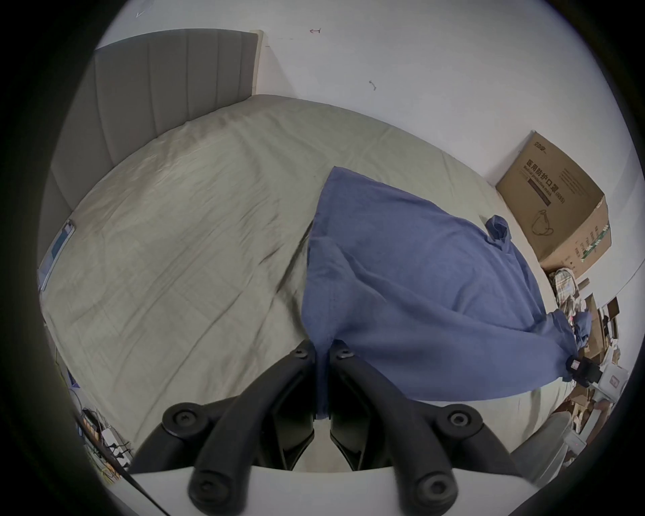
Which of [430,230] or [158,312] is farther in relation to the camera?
[430,230]

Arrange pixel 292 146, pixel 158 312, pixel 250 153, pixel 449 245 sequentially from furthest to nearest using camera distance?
pixel 292 146
pixel 250 153
pixel 449 245
pixel 158 312

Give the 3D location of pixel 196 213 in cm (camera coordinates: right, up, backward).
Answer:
(-17.3, 6.2, -21.8)

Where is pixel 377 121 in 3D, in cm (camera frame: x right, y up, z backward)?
(26.4, 66.3, -73.8)

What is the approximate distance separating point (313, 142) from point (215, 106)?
0.522 m

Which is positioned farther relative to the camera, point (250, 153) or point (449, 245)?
point (250, 153)

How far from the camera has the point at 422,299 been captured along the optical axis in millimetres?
208

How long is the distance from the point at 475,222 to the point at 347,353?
1.690 feet

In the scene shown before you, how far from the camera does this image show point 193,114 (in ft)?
1.416

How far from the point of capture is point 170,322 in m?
0.140

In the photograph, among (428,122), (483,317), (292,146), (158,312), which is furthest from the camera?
(428,122)

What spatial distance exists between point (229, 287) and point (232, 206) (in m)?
0.122

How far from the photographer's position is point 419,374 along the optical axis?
16.6 centimetres

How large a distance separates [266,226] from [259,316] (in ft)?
0.373

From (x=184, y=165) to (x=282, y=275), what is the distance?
0.301 m

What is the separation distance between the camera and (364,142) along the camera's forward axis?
47.5cm

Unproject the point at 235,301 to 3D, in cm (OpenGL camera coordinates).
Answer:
(-8.5, -4.2, -17.0)

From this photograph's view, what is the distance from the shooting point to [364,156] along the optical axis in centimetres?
41.4

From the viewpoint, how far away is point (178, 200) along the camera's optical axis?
22.5 cm

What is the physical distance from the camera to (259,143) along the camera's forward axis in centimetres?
35.1

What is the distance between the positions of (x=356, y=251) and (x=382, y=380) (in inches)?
6.95

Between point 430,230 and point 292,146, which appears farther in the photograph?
point 292,146

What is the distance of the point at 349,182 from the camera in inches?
12.20
